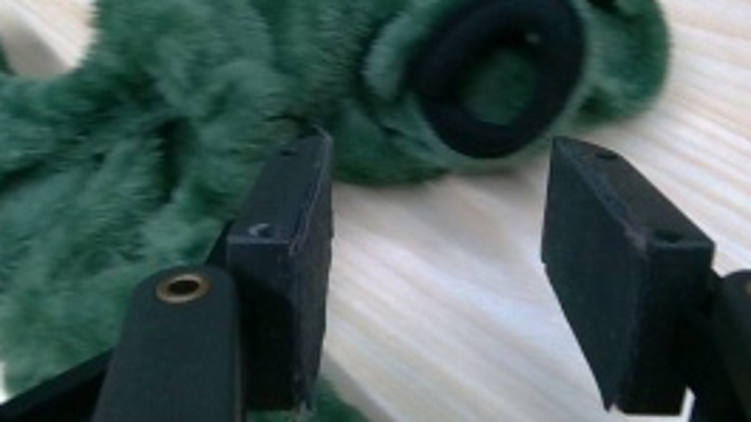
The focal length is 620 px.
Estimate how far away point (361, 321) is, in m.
0.168
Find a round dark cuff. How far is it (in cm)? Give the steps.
Pixel: (503, 66)
Endpoints: (437, 134), (568, 4)
Size in pixels = sqrt((568 - 437)^2 + (134 - 4)^2) = 185 px
Physical size: about 4.6 cm
Distance from the camera = focal length * physical size / size in pixels = 620 * 4.6 / 185 = 15.4 cm
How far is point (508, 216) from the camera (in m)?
0.181
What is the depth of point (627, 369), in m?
0.074
